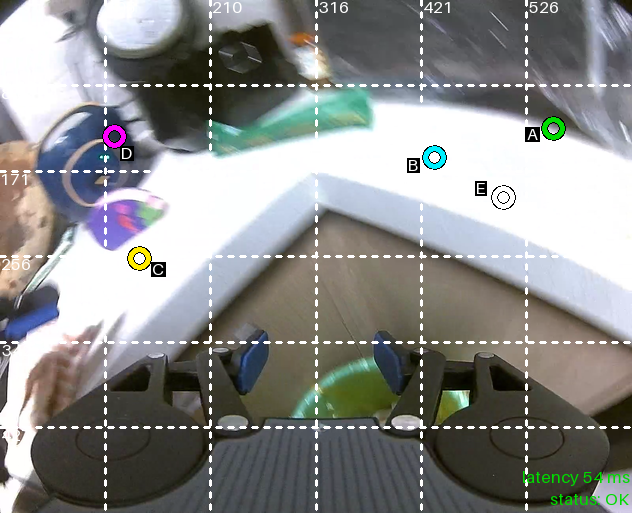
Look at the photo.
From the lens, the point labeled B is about 21.7 centimetres away.
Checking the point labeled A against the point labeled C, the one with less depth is the point labeled A.
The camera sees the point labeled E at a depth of 16.7 centimetres.
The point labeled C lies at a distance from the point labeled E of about 33.9 centimetres.
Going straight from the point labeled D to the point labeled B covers 51.6 centimetres.
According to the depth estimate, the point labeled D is 39.2 centimetres from the camera.
